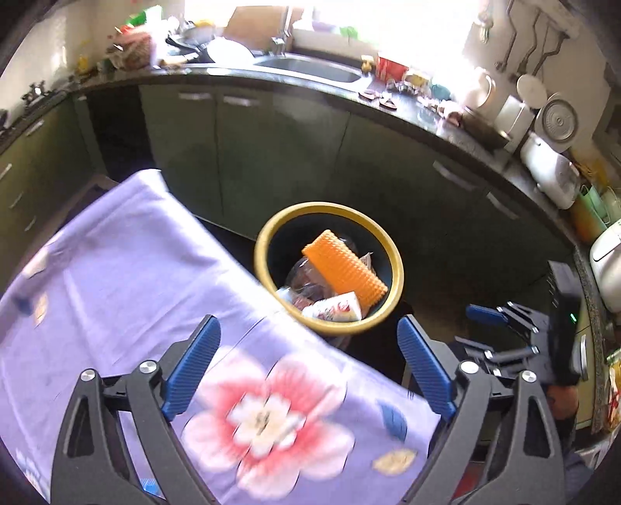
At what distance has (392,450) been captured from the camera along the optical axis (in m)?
0.171

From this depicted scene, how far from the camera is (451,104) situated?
578 mm

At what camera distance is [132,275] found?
22.7cm

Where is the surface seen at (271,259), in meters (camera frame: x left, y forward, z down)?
(0.058, 0.365, 0.007)

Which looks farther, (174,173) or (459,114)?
(174,173)

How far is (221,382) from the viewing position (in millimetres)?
190

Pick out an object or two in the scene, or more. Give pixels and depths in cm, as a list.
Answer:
- purple floral cloth (116, 272): 22.3 cm
- white packet (337, 308): 33.1 cm
- sink (310, 67): 72.5 cm

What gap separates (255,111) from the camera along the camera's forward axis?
1.852ft

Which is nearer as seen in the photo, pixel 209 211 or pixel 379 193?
pixel 379 193

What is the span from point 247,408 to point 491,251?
31.63 inches

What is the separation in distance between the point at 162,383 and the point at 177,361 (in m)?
0.013

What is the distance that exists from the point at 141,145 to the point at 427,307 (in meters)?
1.513

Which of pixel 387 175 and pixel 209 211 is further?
pixel 209 211

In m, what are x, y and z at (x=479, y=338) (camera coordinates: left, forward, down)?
(-0.803, 0.860, 0.395)

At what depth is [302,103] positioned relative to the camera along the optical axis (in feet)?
1.679

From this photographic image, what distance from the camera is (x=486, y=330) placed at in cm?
83.0

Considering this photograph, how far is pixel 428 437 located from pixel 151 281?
1.188 ft

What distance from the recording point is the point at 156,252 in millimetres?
249
